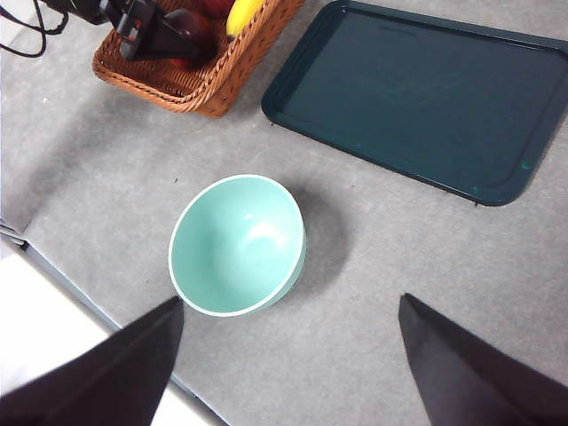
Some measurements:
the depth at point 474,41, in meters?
0.374 meters.
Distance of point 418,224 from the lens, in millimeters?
331 millimeters.
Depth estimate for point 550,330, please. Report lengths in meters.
0.273 meters.
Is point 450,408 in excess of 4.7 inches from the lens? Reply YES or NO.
NO.
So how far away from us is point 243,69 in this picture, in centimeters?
43.7 centimeters.
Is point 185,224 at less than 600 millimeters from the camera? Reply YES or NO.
YES.
